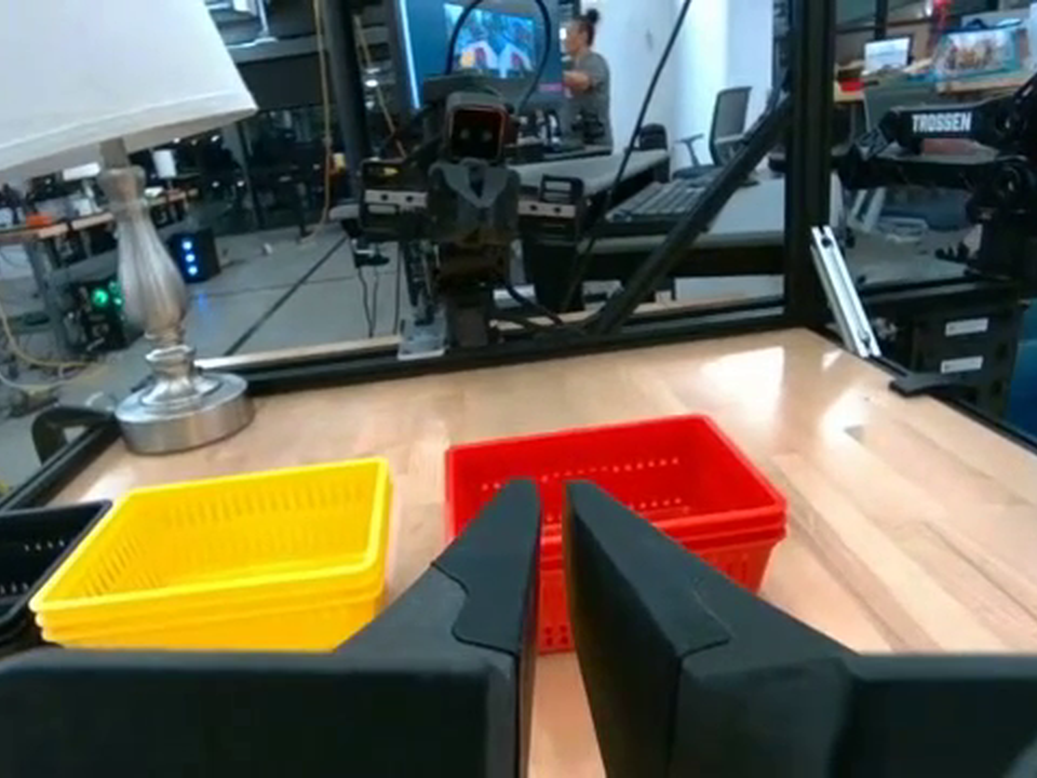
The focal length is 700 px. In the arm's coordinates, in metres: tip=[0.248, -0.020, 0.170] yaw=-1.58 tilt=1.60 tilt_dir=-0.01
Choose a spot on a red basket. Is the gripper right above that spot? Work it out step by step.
Red basket: pixel (664, 463)
Where the gripper would land: below the image
Offset right in the image ≈ 0.079 m
Offset up in the image ≈ 0.275 m
Image right, in the arm's axes = (cos(yaw), sin(yaw)) = (cos(-1.58), sin(-1.58)) = (-0.009, -1.000)
Image up, in the arm's axes = (-sin(yaw), cos(yaw)) = (1.000, -0.009)
Move = offset right · image right + offset up · image up = 0.079 · (-0.009, -1.000) + 0.275 · (1.000, -0.009) = (0.274, -0.081) m
New position = tip + move = (0.248, -0.020) + (0.274, -0.081) = (0.522, -0.101) m
Length of the move = √(0.274² + (-0.081)²) = 0.286 m
Lined up (within 0.02 m)? 0.286 ≥ 0.02, so no
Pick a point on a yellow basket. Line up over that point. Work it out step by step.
Yellow basket: pixel (223, 562)
Where the gripper would land: below the image
Offset right in the image ≈ -0.181 m
Offset up in the image ≈ 0.259 m
Image right, in the arm's axes = (cos(yaw), sin(yaw)) = (cos(-1.58), sin(-1.58)) = (-0.009, -1.000)
Image up, in the arm's axes = (-sin(yaw), cos(yaw)) = (1.000, -0.009)
Move = offset right · image right + offset up · image up = -0.181 · (-0.009, -1.000) + 0.259 · (1.000, -0.009) = (0.261, 0.179) m
New position = tip + move = (0.248, -0.020) + (0.261, 0.179) = (0.509, 0.159) m
Length of the move = √(0.261² + 0.179²) = 0.316 m
Lined up already (within 0.02 m)? 0.316 ≥ 0.02, so no
